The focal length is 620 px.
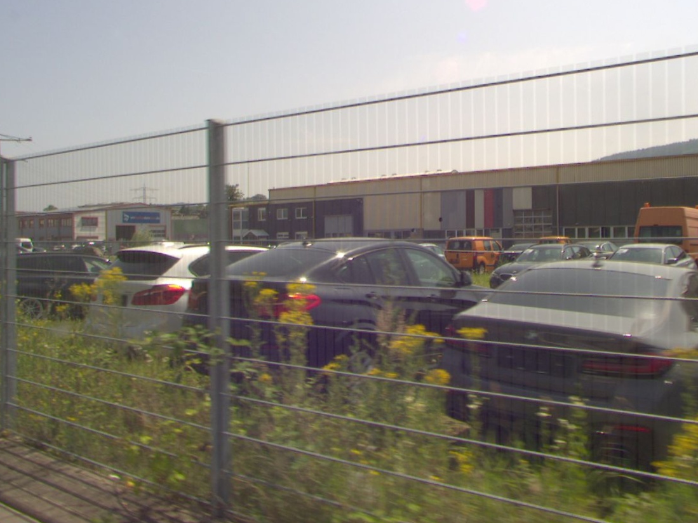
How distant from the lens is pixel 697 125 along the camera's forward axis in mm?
1927

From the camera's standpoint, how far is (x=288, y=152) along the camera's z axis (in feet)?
9.88

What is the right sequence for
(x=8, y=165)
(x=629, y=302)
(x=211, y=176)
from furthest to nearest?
(x=8, y=165) → (x=211, y=176) → (x=629, y=302)

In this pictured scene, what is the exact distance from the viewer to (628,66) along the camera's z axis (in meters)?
2.13

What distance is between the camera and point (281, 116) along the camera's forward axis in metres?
3.09

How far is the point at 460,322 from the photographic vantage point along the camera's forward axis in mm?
4496

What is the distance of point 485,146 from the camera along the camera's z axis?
242 cm

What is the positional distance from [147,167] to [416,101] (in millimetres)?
1854

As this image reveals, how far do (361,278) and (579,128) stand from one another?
3.76 ft

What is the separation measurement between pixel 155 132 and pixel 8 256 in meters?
2.03

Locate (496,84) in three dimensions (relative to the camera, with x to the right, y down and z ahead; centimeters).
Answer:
(58, -67, 240)

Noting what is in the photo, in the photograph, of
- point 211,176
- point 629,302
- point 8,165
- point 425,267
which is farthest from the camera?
point 8,165

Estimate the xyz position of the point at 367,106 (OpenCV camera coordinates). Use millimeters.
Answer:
(84, -659, 2732)

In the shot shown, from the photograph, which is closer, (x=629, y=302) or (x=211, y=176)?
(x=629, y=302)

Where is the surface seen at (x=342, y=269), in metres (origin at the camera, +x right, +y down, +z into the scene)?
(-0.03, 0.04, 2.91)

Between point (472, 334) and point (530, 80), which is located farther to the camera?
point (472, 334)

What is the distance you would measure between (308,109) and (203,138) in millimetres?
709

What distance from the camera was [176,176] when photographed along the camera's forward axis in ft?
11.8

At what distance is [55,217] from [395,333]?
253 cm

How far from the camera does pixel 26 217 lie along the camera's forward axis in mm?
4665

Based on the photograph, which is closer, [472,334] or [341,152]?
[341,152]

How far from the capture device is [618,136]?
2137mm

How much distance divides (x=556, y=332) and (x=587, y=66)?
2.19 m
